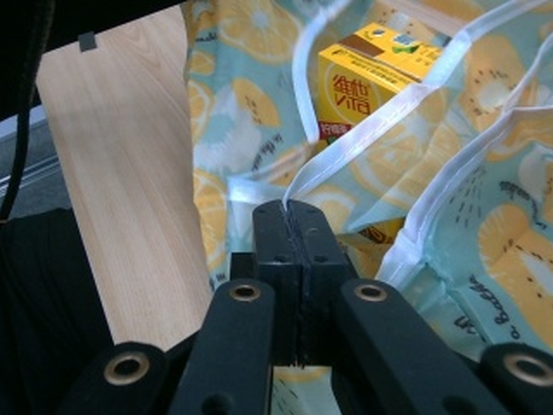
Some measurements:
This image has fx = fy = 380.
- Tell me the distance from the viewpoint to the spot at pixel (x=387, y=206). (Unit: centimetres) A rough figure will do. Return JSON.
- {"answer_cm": 14}
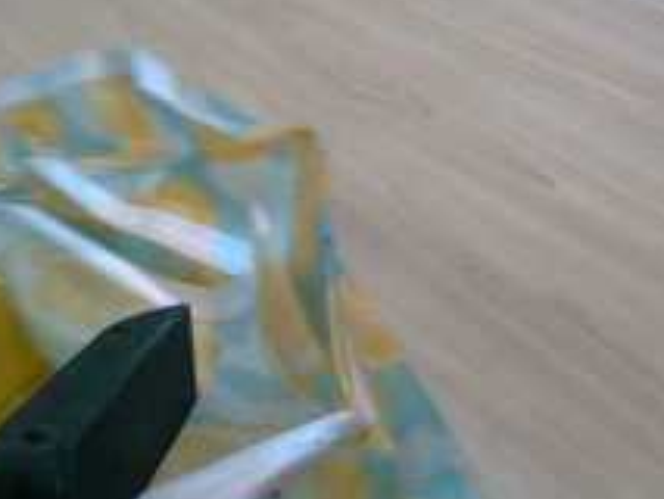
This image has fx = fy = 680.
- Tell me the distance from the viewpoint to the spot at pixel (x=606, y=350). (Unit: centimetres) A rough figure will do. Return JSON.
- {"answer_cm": 25}
